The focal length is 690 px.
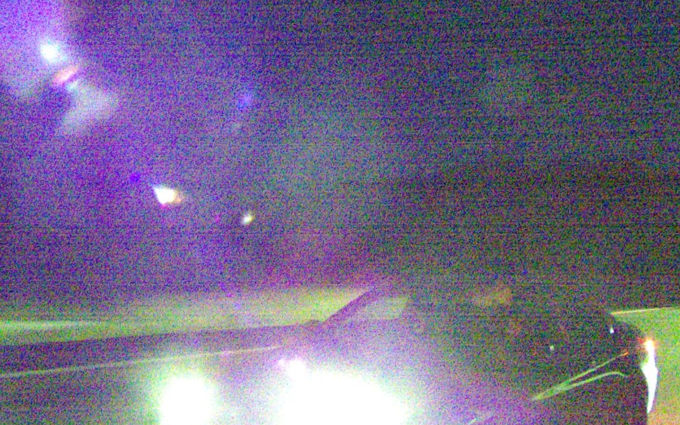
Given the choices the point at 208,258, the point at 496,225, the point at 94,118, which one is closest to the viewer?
the point at 94,118

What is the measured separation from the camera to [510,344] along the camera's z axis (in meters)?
4.80

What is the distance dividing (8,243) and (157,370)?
26.1m

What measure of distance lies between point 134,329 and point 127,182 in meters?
24.1

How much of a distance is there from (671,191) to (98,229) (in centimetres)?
6140

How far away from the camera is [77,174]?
117 feet

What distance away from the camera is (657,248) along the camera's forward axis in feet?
235

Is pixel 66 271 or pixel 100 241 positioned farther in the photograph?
pixel 100 241

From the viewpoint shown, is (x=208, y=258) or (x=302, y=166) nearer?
(x=208, y=258)

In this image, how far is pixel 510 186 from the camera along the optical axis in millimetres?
85698

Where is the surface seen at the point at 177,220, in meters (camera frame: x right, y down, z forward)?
(-8.63, 0.37, 36.13)

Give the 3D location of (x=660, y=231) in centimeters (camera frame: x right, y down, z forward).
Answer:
(2958, 192, 7279)

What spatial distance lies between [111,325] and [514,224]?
237 feet

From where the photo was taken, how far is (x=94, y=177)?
35.7m

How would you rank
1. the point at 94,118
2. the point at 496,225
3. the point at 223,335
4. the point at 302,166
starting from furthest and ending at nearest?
1. the point at 496,225
2. the point at 302,166
3. the point at 94,118
4. the point at 223,335

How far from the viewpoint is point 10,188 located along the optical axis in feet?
88.7

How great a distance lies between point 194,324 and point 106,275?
15537 mm

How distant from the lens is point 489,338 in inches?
198

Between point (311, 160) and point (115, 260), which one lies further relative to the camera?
point (311, 160)

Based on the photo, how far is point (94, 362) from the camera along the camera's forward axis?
9.71 metres

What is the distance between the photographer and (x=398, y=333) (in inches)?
215

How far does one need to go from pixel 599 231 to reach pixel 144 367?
227 feet

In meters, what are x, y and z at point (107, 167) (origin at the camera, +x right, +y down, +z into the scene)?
(-12.44, -2.43, 35.83)
